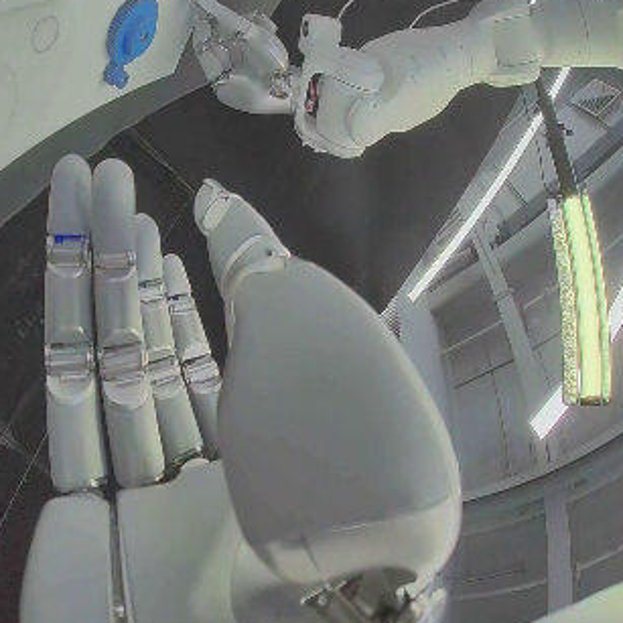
The image puts pixel (x=35, y=455) at a depth of 40 cm.
From the viewpoint of this photo, pixel (x=274, y=134) is 94 cm away.
Pixel (x=437, y=210) is at a depth of 129 cm.
The range from the camera to pixel (x=171, y=21) is 22 cm.
In this image, the depth of pixel (x=67, y=100) is roughly 15 cm.
Of pixel (x=191, y=149) and pixel (x=455, y=406), the shallower in depth is pixel (x=191, y=149).
The distance from pixel (x=455, y=406) to pixel (x=171, y=21) is 301 cm.
Measured point to point, pixel (x=35, y=455) and pixel (x=191, y=149) are 88 cm apart.
